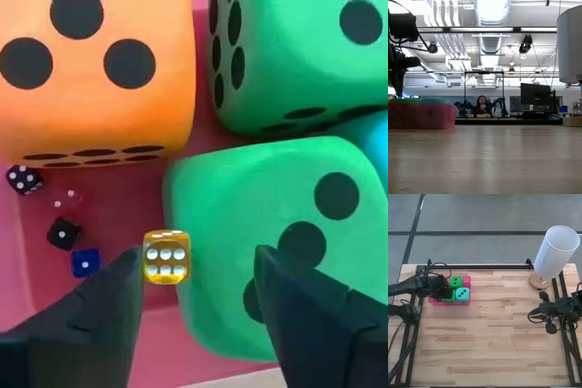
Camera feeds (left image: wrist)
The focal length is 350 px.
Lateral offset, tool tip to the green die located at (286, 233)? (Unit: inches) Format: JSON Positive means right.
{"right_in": 1}
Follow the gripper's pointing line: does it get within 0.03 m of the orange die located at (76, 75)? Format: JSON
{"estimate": false}
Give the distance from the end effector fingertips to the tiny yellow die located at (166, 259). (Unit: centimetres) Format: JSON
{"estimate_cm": 1}
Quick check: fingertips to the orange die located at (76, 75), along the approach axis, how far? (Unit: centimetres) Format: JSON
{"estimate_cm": 2}
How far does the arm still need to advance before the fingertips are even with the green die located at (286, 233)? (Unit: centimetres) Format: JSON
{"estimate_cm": 1}
